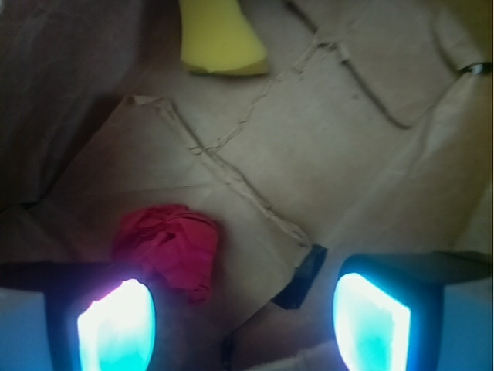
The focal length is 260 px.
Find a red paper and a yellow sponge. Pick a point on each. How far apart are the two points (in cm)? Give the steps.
Red paper: pixel (170, 246), depth ≈ 13.7 cm
Yellow sponge: pixel (220, 39), depth ≈ 13.4 cm
Offset in the image plane ≈ 11.5 cm
Depth offset = 13.7 − 13.4 = 0.3 cm
Distance = √(offset in the image plane² + depth offset²) = √(11.5² + 0.3²) = 11.5 cm
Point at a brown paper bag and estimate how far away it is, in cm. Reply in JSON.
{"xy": [370, 177], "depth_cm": 17.9}
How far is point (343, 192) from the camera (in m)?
0.18
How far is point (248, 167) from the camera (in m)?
0.18
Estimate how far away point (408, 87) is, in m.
0.17
